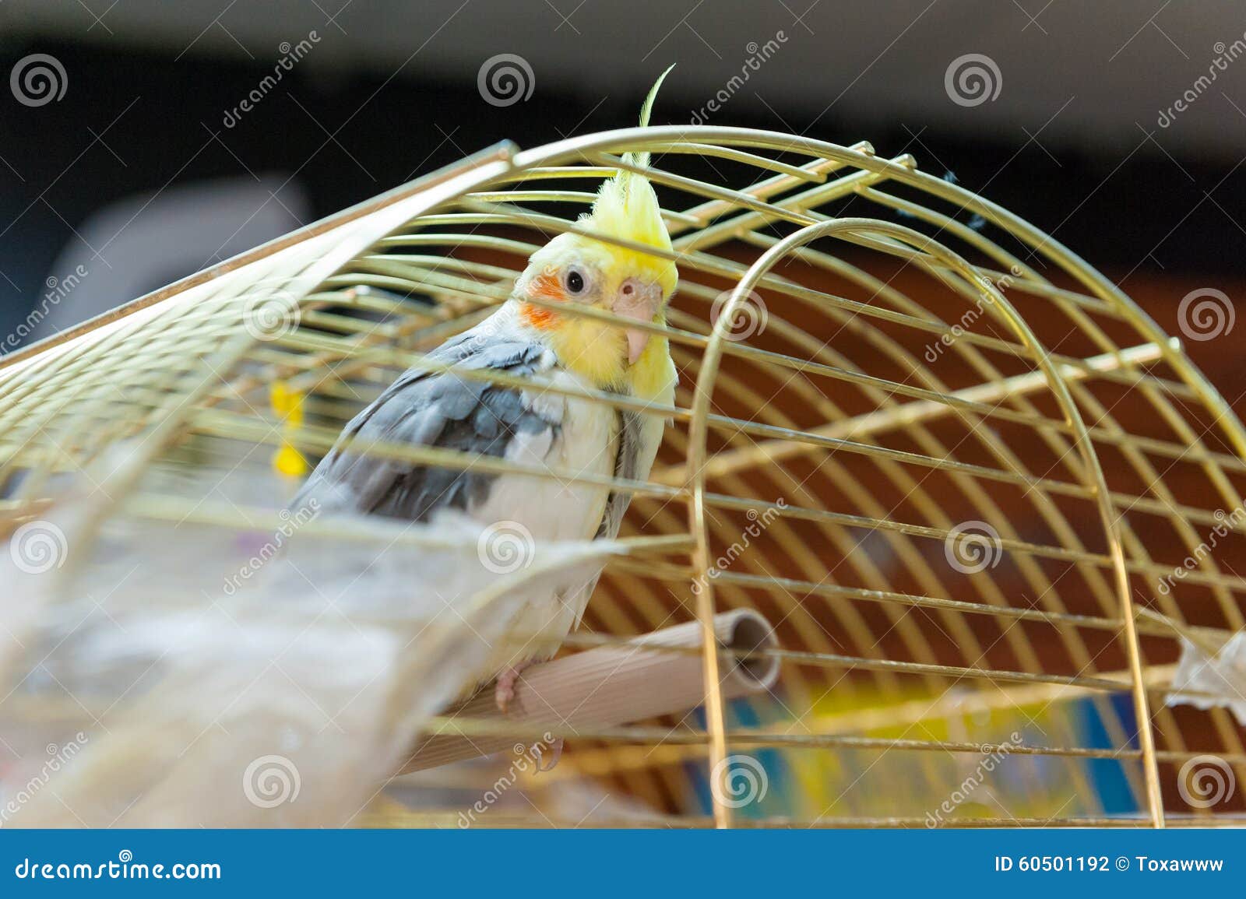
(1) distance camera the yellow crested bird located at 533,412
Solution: That's 379 millimeters.
